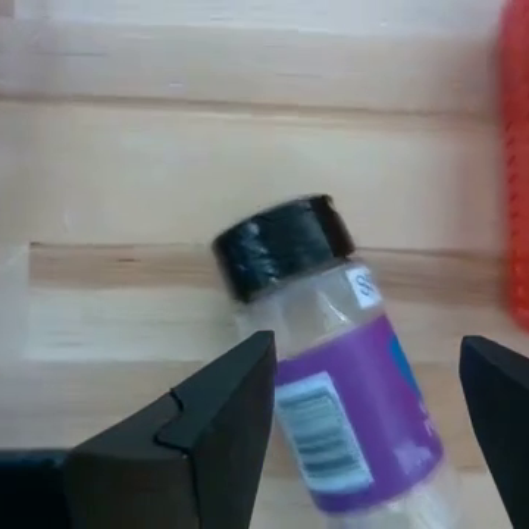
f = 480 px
Side to side, the width of the black cap is about 0.9 inches.
Physically, the black cap is about 1.6 inches in length.
